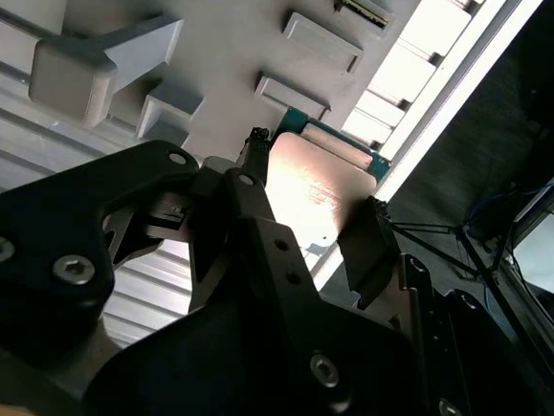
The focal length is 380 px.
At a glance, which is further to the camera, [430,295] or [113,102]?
[113,102]

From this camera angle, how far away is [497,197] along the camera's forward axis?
4.082ft

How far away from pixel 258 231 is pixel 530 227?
1374 mm

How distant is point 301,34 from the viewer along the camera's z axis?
26.1cm

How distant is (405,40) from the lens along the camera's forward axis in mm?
274

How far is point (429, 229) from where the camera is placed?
4.156ft

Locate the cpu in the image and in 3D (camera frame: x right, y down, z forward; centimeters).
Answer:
(311, 197), at (1.3, -0.4, 14.7)

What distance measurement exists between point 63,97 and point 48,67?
1.2cm

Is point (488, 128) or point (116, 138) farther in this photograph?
point (488, 128)

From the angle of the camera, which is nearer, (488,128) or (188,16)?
(188,16)

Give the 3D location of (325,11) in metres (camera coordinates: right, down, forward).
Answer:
(0.034, -0.136, 0.261)

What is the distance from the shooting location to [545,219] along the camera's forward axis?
1170 millimetres

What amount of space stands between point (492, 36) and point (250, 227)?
27.6 centimetres

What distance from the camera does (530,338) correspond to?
2.836ft

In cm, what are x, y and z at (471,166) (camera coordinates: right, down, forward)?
(63.7, -13.5, 122.5)

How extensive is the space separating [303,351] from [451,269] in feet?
5.172

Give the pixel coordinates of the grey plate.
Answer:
[231, 39]

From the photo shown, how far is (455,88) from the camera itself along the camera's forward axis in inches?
11.46

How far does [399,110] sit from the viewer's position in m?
0.303
